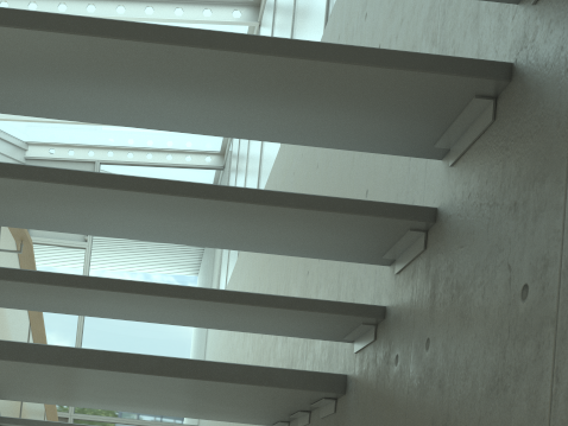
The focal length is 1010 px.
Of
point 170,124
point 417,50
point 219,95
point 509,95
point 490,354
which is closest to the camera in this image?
point 490,354

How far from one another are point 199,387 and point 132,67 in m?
1.69

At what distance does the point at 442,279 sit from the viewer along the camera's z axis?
244 cm

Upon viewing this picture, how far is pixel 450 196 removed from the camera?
8.14 ft

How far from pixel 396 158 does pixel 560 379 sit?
1.58m

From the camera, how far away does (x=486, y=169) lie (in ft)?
7.32

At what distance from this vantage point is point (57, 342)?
49.1ft

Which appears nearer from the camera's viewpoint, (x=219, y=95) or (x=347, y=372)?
(x=219, y=95)

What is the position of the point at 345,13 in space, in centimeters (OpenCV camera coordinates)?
(25, -83, 466)

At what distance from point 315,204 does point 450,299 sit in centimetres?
43

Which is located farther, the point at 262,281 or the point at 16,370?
the point at 262,281

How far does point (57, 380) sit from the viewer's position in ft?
12.5

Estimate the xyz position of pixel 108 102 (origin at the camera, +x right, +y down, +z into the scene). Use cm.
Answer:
(-41, -25, 240)

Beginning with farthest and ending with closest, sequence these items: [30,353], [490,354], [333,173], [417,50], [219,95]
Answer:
[333,173] > [30,353] > [417,50] > [219,95] > [490,354]

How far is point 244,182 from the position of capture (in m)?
10.8

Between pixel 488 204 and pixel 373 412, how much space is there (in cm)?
100

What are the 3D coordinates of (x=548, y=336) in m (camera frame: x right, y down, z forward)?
(0.44, 0.21, 1.73)

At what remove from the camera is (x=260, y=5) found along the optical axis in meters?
11.0

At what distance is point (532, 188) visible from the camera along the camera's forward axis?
6.33 ft

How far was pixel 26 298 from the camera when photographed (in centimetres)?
313

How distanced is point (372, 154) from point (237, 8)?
7831 millimetres

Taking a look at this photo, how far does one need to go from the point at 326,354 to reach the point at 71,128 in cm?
1169

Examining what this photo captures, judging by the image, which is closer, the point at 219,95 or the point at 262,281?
the point at 219,95
